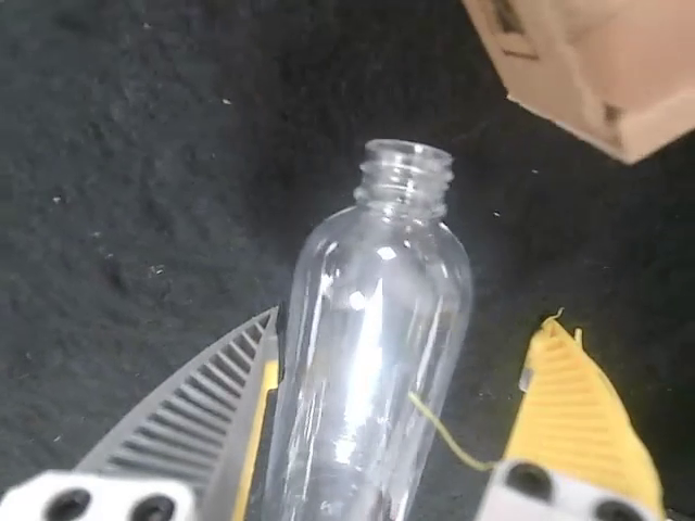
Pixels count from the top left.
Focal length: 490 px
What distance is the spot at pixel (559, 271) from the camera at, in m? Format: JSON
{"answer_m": 0.140}

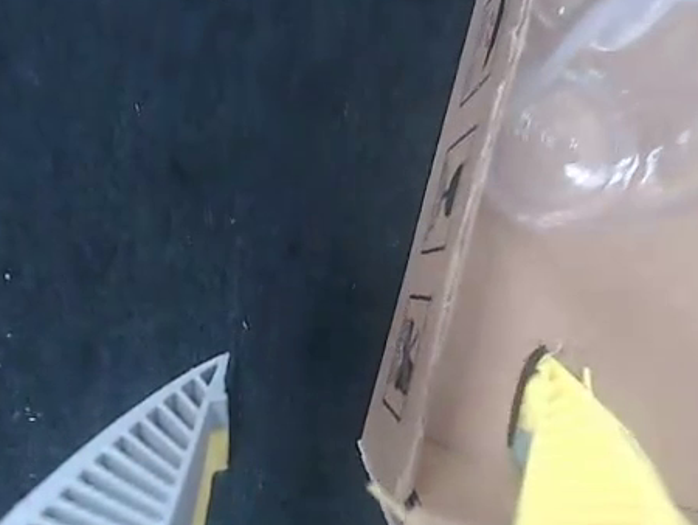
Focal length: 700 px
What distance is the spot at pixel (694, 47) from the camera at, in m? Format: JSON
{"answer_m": 0.172}

